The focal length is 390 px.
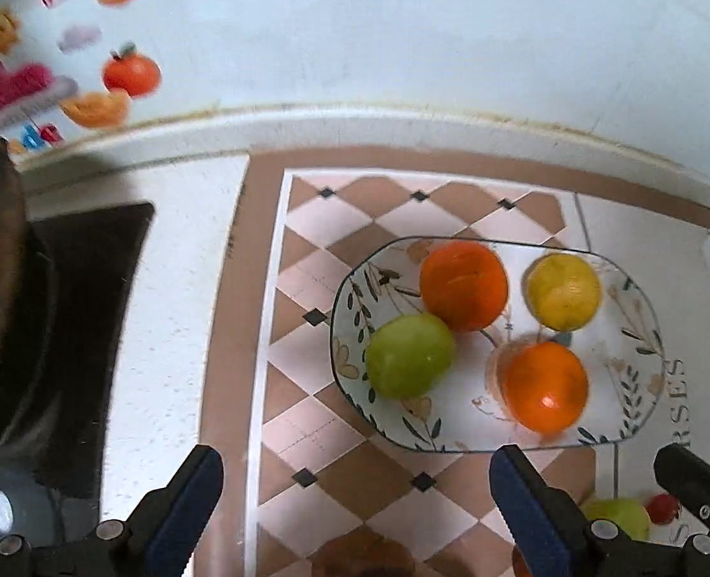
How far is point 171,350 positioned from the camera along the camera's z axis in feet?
0.932

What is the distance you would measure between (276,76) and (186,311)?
0.217 meters

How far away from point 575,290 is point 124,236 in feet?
1.274

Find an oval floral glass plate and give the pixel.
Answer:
(628, 412)

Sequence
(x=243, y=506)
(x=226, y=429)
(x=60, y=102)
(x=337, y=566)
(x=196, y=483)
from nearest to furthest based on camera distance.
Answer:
(x=196, y=483)
(x=337, y=566)
(x=243, y=506)
(x=226, y=429)
(x=60, y=102)

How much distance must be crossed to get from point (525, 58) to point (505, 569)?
40.1 cm

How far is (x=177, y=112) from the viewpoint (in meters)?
0.331

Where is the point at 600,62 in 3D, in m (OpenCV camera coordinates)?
(0.209, -0.205, 0.246)

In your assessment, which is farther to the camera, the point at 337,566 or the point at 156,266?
the point at 156,266

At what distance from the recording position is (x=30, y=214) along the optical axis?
14.19 inches

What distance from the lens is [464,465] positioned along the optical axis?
0.808 ft

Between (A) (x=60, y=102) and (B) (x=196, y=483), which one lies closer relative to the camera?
(B) (x=196, y=483)

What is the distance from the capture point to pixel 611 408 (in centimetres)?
24.8

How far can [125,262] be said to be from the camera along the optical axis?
316mm

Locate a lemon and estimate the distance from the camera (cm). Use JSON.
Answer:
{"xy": [563, 291], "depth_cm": 24.2}

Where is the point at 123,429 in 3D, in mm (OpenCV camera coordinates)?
(-187, 106, 257)

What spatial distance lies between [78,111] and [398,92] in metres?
0.323

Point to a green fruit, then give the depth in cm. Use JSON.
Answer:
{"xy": [409, 354], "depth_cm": 22.6}

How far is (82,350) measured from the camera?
0.918ft

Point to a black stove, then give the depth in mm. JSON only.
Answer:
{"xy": [98, 316], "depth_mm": 293}

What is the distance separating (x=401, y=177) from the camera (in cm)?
35.0
